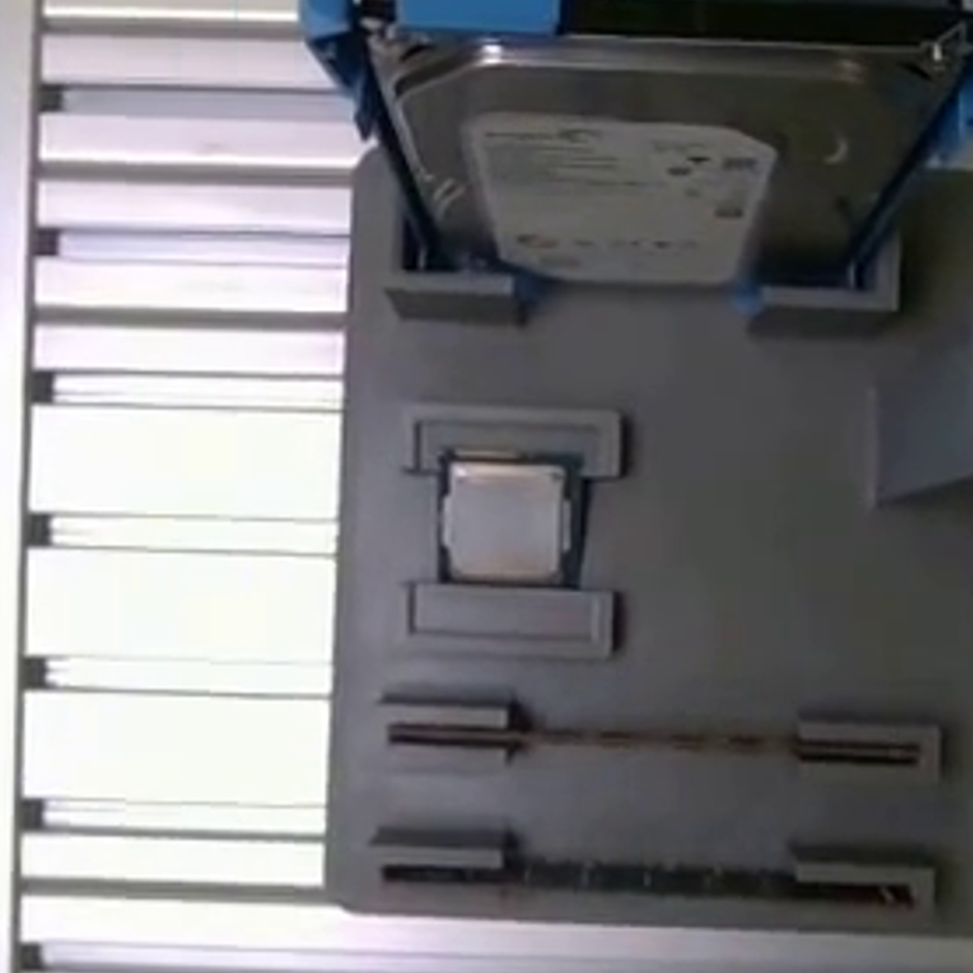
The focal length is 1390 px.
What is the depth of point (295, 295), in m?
0.377
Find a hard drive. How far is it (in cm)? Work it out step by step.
Location: (656, 117)
Edge pixels: (342, 84), (970, 130)
Size in pixels = √((970 - 342)² + (130 - 84)²) = 630 px
True size ≈ 11.2 cm
Depth = focal length × true size / size in pixels = 1390 × 11.2 / 630 = 24.7 cm
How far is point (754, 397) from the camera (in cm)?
36.9
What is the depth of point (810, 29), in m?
0.222
